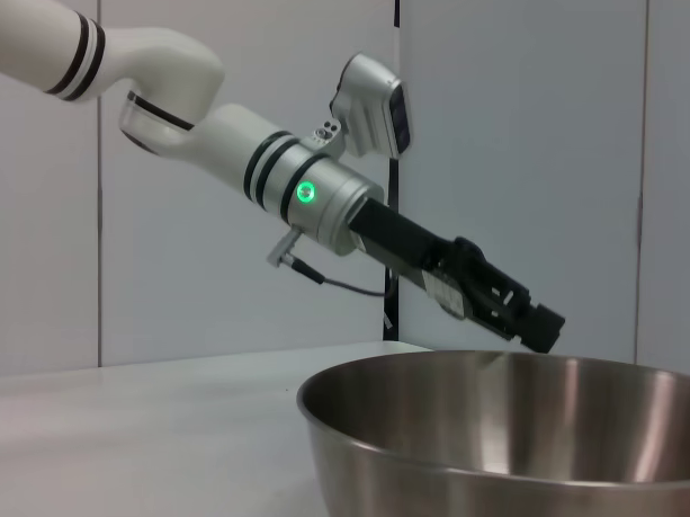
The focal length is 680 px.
So which is further, the spot at pixel (x=381, y=328) or the spot at pixel (x=467, y=391)?
1. the spot at pixel (x=381, y=328)
2. the spot at pixel (x=467, y=391)
Answer: 1. the spot at pixel (x=381, y=328)
How far back from the lens is the spot at pixel (x=421, y=471)?
1. 243 mm
2. 168 mm
Answer: 1. 243 mm
Any idea how far the spot at pixel (x=421, y=471) is from the spot at pixel (x=467, y=391)?
1. 68 mm
2. 190 mm
3. 114 mm
Answer: 2. 190 mm
